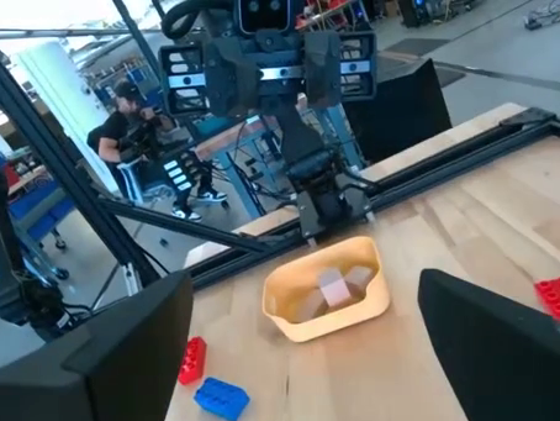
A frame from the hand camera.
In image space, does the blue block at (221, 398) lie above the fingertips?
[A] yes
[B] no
[B]

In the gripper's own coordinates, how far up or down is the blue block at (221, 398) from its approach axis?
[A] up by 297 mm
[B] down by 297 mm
[B]

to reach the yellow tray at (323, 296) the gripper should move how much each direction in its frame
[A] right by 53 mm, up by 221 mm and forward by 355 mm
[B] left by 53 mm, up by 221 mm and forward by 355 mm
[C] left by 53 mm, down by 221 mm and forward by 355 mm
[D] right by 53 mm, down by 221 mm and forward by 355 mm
[D]

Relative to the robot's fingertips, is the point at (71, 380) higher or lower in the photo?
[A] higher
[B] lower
[B]

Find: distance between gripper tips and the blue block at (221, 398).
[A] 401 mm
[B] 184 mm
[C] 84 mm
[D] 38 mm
[A]

